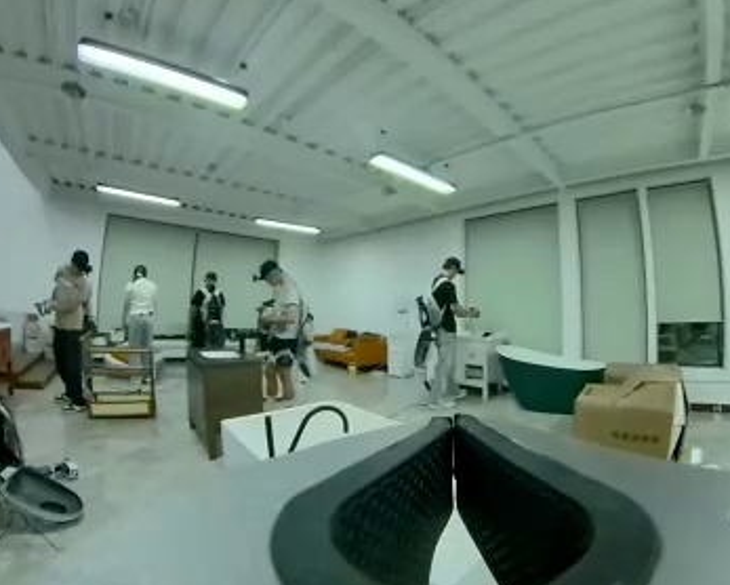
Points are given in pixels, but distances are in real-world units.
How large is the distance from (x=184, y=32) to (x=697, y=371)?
5462 mm

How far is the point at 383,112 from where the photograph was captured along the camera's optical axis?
8.419ft

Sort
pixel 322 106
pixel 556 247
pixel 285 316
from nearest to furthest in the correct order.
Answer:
pixel 322 106 < pixel 285 316 < pixel 556 247

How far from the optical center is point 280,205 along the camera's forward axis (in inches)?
215.03

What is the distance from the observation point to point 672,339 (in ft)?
8.18

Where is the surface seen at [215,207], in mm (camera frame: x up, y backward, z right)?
(1538, -5814, -2851)

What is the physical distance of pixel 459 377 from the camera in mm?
3980

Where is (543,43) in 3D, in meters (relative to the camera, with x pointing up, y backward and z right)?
(1.614, -1.458, 1.077)

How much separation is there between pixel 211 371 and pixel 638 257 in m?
4.41

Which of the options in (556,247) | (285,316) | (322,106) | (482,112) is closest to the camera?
(482,112)

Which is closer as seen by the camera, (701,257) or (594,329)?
(701,257)

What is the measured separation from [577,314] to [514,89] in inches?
106.93

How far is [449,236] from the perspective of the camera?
4813 mm

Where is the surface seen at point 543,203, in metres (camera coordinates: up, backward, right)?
(1.175, -3.626, 2.329)

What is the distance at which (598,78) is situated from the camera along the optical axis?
162.3cm

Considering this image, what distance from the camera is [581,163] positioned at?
9.719ft

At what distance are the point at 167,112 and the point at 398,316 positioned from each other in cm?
421.7

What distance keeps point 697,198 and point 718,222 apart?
1.217 feet

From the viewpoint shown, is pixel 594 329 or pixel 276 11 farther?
pixel 594 329

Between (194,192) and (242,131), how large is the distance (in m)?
2.56

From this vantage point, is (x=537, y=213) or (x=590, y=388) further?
(x=537, y=213)

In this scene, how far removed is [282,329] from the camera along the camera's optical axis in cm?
313.4

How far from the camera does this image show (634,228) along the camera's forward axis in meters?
2.81
